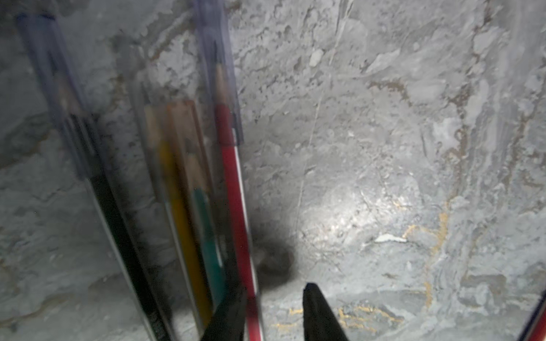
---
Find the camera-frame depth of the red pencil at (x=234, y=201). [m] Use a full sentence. The red pencil at (x=234, y=201) appears at a camera distance of 0.09 m.
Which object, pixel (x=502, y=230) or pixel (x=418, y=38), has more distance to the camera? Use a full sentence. Given pixel (x=502, y=230) and pixel (x=418, y=38), the farther one from the lens is pixel (x=502, y=230).
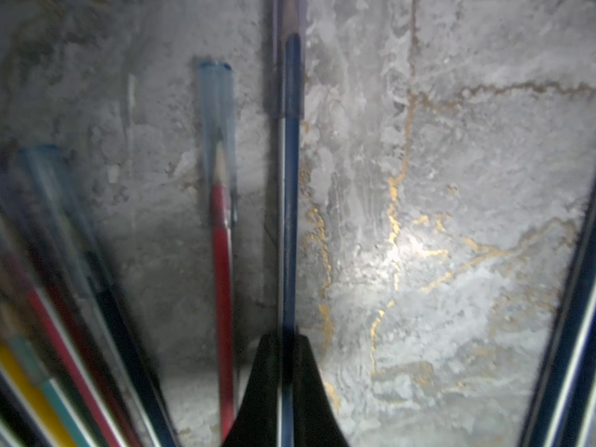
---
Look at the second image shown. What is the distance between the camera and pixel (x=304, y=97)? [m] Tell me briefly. The depth of pixel (x=304, y=97) is 0.08 m.
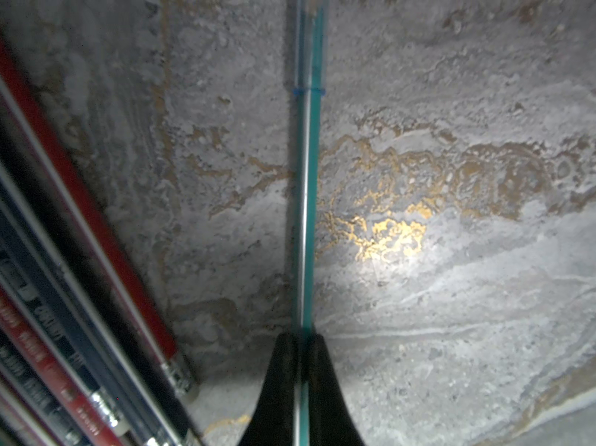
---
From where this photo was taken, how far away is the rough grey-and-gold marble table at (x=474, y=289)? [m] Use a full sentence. As far as I can tell, the rough grey-and-gold marble table at (x=474, y=289) is 0.10 m from the camera.
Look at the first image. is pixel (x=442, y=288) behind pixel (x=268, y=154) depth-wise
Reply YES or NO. YES.
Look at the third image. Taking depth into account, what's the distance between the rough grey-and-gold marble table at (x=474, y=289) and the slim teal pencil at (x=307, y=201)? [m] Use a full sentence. The vector from the rough grey-and-gold marble table at (x=474, y=289) to the slim teal pencil at (x=307, y=201) has a length of 0.07 m.
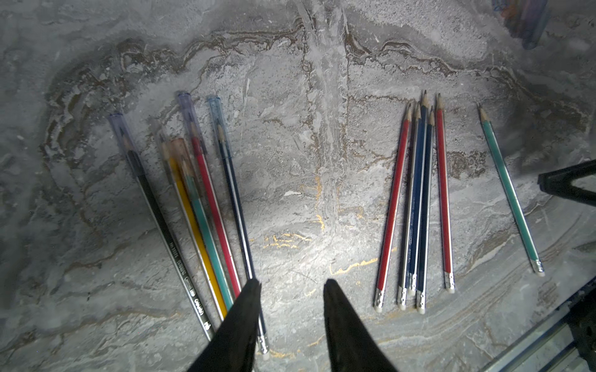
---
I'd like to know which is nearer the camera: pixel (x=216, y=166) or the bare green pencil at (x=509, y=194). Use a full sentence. Comparing how far pixel (x=216, y=166) and the bare green pencil at (x=509, y=194) are from the camera, the nearer is pixel (x=216, y=166).
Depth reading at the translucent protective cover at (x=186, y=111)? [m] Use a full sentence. Seen from the camera, the translucent protective cover at (x=186, y=111) lies at a depth of 0.16 m.
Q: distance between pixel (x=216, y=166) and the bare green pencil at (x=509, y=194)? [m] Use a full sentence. The distance from pixel (x=216, y=166) to the bare green pencil at (x=509, y=194) is 0.30 m.
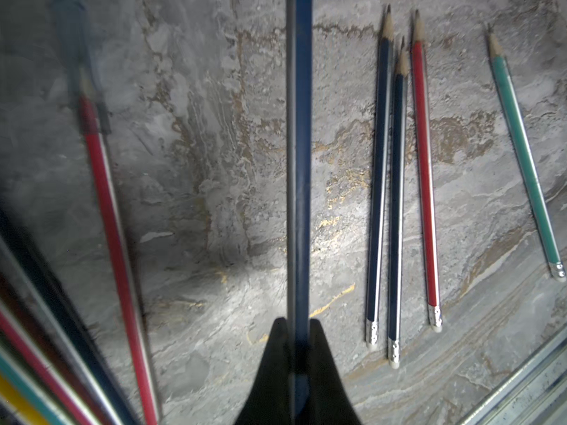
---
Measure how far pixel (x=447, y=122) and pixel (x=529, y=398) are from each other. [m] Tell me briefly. Pixel (x=447, y=122) and pixel (x=529, y=398) are 0.23 m apart.
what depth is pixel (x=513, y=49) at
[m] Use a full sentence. In this image, the depth of pixel (x=513, y=49) is roughly 0.13 m.
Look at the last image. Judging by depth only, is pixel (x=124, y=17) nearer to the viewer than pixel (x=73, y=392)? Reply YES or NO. YES.
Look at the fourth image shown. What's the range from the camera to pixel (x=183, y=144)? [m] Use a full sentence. The estimated depth of pixel (x=183, y=144) from the camera is 0.17 m.
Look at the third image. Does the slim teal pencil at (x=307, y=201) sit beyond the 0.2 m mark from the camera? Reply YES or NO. NO.
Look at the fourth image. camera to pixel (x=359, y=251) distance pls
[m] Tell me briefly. Along the camera's viewing axis, pixel (x=359, y=251) is 0.19 m out.
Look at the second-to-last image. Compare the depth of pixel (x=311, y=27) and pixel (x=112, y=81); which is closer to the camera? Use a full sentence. Of pixel (x=311, y=27) and pixel (x=112, y=81), the lower depth value goes to pixel (x=112, y=81).
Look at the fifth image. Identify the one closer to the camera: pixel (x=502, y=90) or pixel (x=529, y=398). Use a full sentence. Between pixel (x=529, y=398) and pixel (x=502, y=90), the nearer to the camera turns out to be pixel (x=502, y=90).
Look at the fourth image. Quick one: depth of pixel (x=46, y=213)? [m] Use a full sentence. From where the picture was taken, pixel (x=46, y=213) is about 0.15 m away.
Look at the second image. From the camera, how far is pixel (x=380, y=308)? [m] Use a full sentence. The distance from the camera to pixel (x=380, y=308) comes out to 0.10 m.
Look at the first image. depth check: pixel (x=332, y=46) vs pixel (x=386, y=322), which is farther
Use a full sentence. Between pixel (x=332, y=46) and pixel (x=386, y=322), the more distant from the lens is pixel (x=386, y=322).
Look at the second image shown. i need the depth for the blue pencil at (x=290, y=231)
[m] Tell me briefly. The depth of the blue pencil at (x=290, y=231) is 0.09 m.
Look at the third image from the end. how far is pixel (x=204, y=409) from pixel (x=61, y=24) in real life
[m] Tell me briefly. The distance from pixel (x=61, y=24) to pixel (x=204, y=409) is 0.14 m.
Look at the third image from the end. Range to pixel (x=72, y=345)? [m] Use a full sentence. From where the picture was taken, pixel (x=72, y=345) is about 0.09 m away.
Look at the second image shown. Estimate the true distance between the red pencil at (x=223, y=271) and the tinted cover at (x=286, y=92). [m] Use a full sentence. distance from the red pencil at (x=223, y=271) to the tinted cover at (x=286, y=92) is roughly 0.06 m
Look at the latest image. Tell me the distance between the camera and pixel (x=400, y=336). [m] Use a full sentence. The distance from the camera to pixel (x=400, y=336) comes out to 0.16 m.
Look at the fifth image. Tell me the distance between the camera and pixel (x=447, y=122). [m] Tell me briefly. Looking through the camera, pixel (x=447, y=122) is about 0.14 m away.
